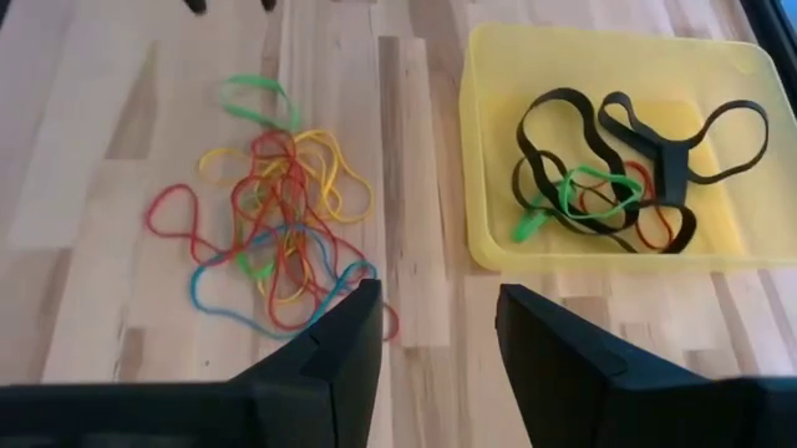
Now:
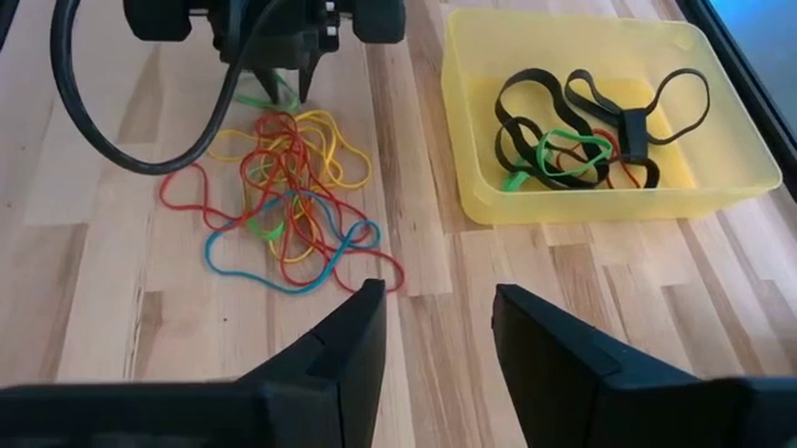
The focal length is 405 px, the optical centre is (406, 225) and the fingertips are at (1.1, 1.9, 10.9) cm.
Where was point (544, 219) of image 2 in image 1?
[559, 268]
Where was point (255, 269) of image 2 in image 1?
[242, 309]
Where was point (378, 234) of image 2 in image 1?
[375, 276]
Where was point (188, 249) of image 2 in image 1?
[174, 283]
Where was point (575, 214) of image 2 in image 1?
[594, 265]
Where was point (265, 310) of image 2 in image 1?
[250, 355]
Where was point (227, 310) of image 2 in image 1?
[209, 353]
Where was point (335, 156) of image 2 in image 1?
[335, 183]
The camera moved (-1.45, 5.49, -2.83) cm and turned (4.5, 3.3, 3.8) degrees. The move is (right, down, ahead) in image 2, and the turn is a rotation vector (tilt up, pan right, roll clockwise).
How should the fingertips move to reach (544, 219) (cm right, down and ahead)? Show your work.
Same point in image 1: (559, 268)
Lens distortion: small
With the camera's turn undone = (559, 268) rotated by (-4.5, -3.3, -3.8) degrees = (538, 290)
Disparity in y = 290 − 219 = 71 px
Pixels from centre = 290 − 225 = 65 px
Depth = (focal length × move down − pixels from centre × move ahead) / disparity = (405 × 5.49 − 65 × (-2.83)) / 71 = (2223.45 − (-183.95)) / 71 = 2407.4 / 71 = 33.9 cm
Right of the camera = (x − centre x) × depth / focal length = (544 − 406) × 33.9 / 405 = 11.6 cm
Down from the camera = (y − centre y) × depth / focal length = (219 − 225) × 33.9 / 405 = -0.5 cm
Offset = (right, down, depth) − fingertips = (11.6, -0.5, 33.9) − (1.1, 1.9, 10.9) = (10.5, -2.4, 23.0) cm
Is that point where the fingertips would close? no
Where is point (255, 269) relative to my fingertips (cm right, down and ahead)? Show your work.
Same point in image 1: (242, 309)
Lens distortion: small
With the camera's turn undone = (242, 309) rotated by (-4.5, -3.3, -3.8) degrees = (218, 357)
Disparity in y = 357 − 269 = 88 px
Pixels from centre = 357 − 225 = 132 px
Depth = (focal length × move down − pixels from centre × move ahead) / disparity = (405 × 5.49 − 132 × (-2.83)) / 88 = (2223.45 − (-373.56)) / 88 = 2597.01 / 88 = 29.5 cm
Right of the camera = (x − centre x) × depth / focal length = (255 − 406) × 29.5 / 405 = -11.0 cm
Down from the camera = (y − centre y) × depth / focal length = (269 − 225) × 29.5 / 405 = 3.2 cm
Offset = (right, down, depth) − fingertips = (-11.0, 3.2, 29.5) − (1.1, 1.9, 10.9) = (-12.1, 1.3, 18.6) cm
Is that point where the fingertips would close? no
